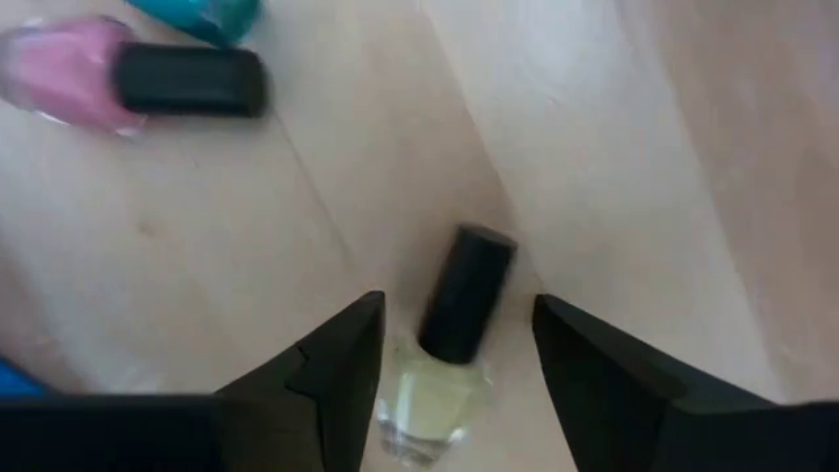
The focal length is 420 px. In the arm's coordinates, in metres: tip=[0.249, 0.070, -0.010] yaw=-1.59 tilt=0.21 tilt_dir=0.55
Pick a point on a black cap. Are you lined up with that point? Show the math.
Black cap: pixel (446, 348)
Where the gripper would land: (459, 309)
Error right in the image ≈ -0.003 m
Error up in the image ≈ -0.006 m
Image right, in the arm's axes = (cos(yaw), sin(yaw)) = (cos(-1.59), sin(-1.59)) = (-0.019, -1.000)
Image up, in the arm's axes = (-sin(yaw), cos(yaw)) = (1.000, -0.019)
Move = error right · image right + error up · image up = -0.003 · (-0.019, -1.000) + (-0.006) · (1.000, -0.019) = (-0.006, 0.003) m
Target = tip + move = (0.249, 0.070) + (-0.006, 0.003) = (0.243, 0.073) m
Distance to move = √((-0.006)² + 0.003²) = 0.007 m
Lined up (within 0.02 m)? 0.007 < 0.02, so yes
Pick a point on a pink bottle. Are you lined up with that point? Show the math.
Pink bottle: pixel (66, 72)
Where the gripper would land: (459, 309)
Error right in the image ≈ -0.090 m
Error up in the image ≈ 0.058 m
Image right, in the arm's axes = (cos(yaw), sin(yaw)) = (cos(-1.59), sin(-1.59)) = (-0.019, -1.000)
Image up, in the arm's axes = (-sin(yaw), cos(yaw)) = (1.000, -0.019)
Move = error right · image right + error up · image up = -0.090 · (-0.019, -1.000) + 0.058 · (1.000, -0.019) = (0.060, 0.089) m
Target = tip + move = (0.249, 0.070) + (0.060, 0.089) = (0.309, 0.159) m
Distance to move = √(0.060² + 0.089²) = 0.107 m
Lined up (within 0.02 m)? 0.107 ≥ 0.02, so no
